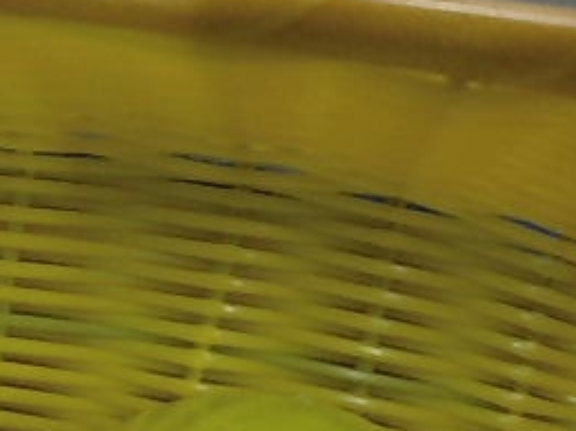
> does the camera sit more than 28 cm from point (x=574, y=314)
no
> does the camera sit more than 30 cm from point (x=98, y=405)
no
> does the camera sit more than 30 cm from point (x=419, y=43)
no
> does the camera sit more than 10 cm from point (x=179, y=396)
yes
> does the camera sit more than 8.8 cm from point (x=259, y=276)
yes
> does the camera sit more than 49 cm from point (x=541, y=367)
no
